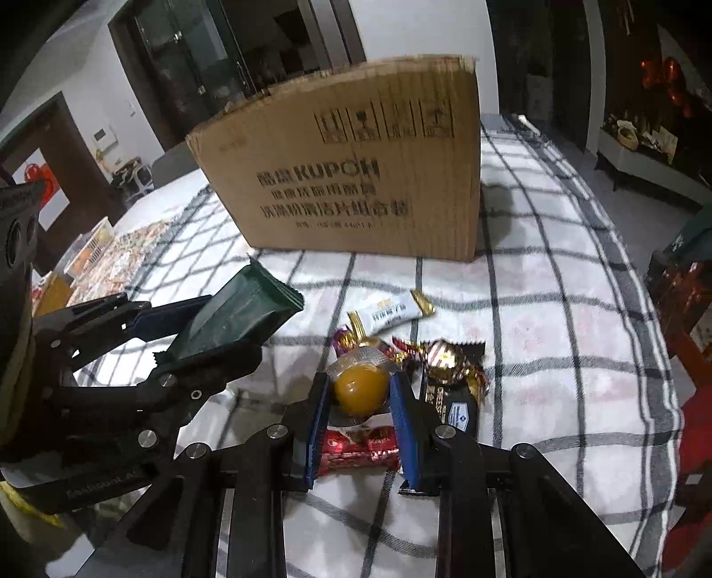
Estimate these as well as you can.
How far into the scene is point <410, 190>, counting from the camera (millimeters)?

167 mm

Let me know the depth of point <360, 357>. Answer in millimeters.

126 mm

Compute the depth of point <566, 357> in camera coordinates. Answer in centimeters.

14.2 cm

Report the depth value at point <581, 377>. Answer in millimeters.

131 mm

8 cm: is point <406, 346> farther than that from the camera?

yes

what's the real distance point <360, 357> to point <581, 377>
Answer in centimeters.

14.5 cm

